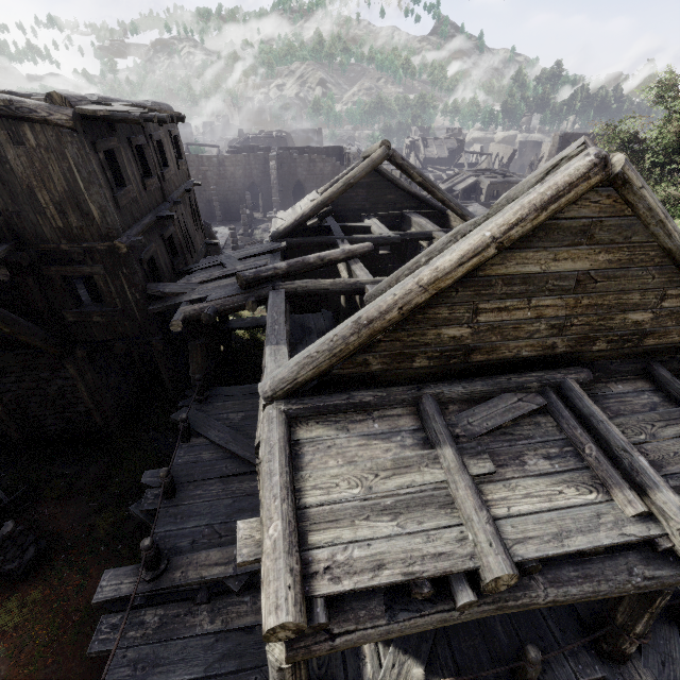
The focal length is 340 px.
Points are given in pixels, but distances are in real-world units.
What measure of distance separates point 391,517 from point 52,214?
9.50 meters

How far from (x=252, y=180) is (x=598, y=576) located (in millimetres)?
42776

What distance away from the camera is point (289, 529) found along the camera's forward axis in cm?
362

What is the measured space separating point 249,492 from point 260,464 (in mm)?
3423

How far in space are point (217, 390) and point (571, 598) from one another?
8.91 metres

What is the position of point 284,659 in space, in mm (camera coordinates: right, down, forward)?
(-581, 3323, 3539)

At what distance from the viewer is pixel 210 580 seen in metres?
5.69

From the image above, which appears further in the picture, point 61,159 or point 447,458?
point 61,159

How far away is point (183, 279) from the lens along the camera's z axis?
33.9 feet

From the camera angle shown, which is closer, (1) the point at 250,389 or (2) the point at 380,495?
(2) the point at 380,495

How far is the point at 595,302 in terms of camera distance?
5.00m

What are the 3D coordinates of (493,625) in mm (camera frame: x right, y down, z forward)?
(2339, 4346, 5180)

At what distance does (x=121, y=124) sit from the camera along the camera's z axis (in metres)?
9.46

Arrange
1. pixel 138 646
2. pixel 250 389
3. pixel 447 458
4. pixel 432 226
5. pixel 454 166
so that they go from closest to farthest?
pixel 447 458, pixel 138 646, pixel 250 389, pixel 432 226, pixel 454 166

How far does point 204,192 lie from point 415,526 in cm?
4303

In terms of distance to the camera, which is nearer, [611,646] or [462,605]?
[462,605]

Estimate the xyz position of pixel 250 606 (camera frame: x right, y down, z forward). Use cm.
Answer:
(-146, 431, 551)

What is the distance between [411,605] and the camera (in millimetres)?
3604

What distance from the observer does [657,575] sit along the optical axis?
3811 mm

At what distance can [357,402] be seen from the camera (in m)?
4.89

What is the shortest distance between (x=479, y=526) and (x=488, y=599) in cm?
75

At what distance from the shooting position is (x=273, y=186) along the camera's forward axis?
35.0 meters

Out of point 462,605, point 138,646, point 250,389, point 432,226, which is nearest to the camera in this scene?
point 462,605
